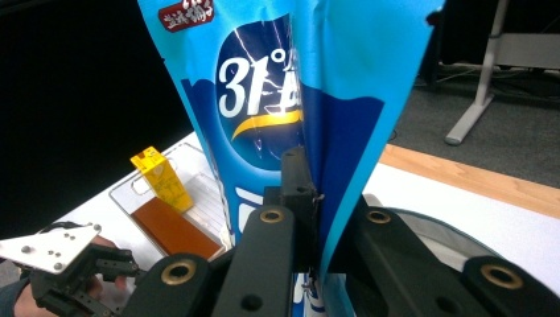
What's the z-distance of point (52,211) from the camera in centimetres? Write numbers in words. one hundred sixteen centimetres
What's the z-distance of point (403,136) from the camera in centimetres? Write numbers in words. one hundred fifty-three centimetres
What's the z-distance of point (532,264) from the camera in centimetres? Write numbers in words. thirty-two centimetres
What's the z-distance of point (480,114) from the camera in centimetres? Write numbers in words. one hundred forty-nine centimetres
